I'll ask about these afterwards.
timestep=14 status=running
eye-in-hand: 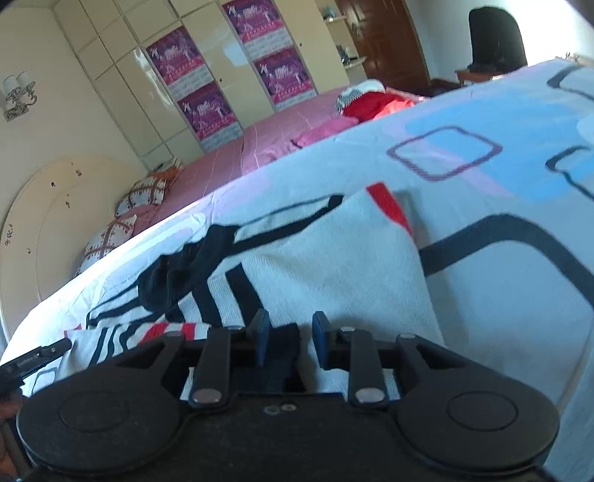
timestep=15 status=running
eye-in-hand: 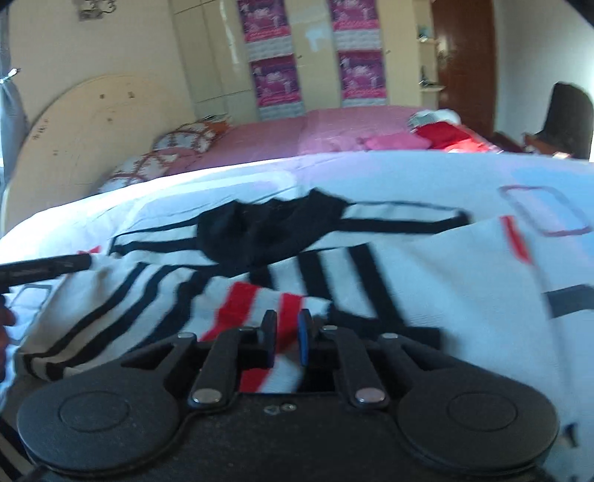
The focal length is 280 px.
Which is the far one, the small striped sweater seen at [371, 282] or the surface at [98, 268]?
surface at [98, 268]
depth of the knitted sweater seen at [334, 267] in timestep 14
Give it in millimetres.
203
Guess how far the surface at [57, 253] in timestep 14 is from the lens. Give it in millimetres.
1074
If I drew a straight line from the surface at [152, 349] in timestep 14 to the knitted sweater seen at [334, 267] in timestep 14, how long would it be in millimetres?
148
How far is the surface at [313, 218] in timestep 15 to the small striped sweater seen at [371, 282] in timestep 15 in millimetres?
98
